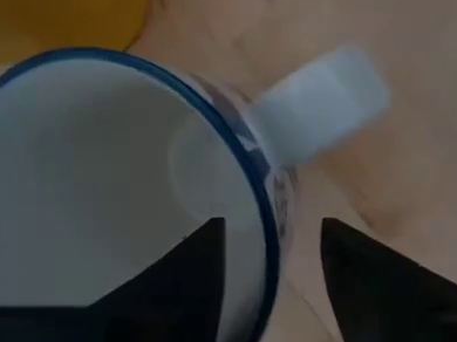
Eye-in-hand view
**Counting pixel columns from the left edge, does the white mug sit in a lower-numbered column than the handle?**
yes

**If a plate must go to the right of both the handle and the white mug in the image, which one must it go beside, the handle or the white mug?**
the handle

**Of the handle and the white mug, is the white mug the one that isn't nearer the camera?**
yes

